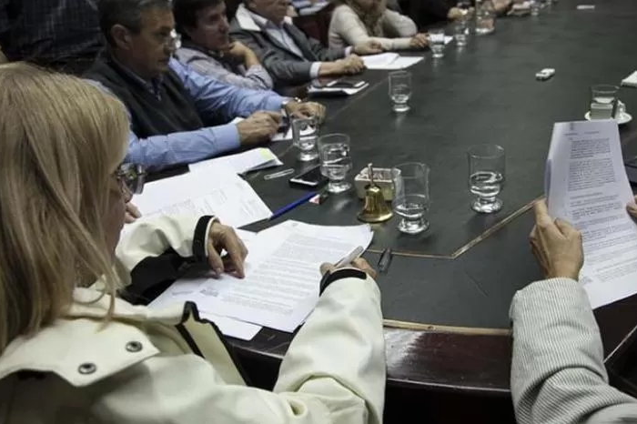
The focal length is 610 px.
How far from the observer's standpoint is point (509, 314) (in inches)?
39.6

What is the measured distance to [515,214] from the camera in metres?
1.35

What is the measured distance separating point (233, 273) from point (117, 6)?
120 cm

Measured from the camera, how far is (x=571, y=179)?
44.2 inches

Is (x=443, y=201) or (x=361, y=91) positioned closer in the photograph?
(x=443, y=201)

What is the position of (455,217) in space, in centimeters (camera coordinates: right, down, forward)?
(31, 1, 136)

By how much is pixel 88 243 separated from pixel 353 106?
5.58ft

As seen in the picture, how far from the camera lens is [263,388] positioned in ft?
3.71

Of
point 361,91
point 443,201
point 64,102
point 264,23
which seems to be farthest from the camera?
point 264,23

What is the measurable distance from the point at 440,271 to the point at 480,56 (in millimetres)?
2113

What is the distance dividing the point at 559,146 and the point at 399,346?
465mm

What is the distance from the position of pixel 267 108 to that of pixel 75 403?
1.84 m

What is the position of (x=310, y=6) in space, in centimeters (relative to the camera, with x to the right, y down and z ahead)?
(-8, -205, 608)

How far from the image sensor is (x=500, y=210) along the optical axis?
1.37 metres

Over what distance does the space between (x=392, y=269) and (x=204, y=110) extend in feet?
5.04

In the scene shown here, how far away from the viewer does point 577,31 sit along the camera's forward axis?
3406 millimetres

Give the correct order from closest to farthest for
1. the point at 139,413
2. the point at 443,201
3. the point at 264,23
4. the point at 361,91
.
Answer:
the point at 139,413 → the point at 443,201 → the point at 361,91 → the point at 264,23

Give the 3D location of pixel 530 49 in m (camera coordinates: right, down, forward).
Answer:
(1.08, -0.83, 3.04)

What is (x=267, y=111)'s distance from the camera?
221 centimetres

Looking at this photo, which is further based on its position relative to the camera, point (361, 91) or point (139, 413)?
point (361, 91)

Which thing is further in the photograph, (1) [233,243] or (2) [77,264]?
(1) [233,243]

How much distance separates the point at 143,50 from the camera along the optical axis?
205 cm

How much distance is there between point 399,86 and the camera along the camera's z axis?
2.23m
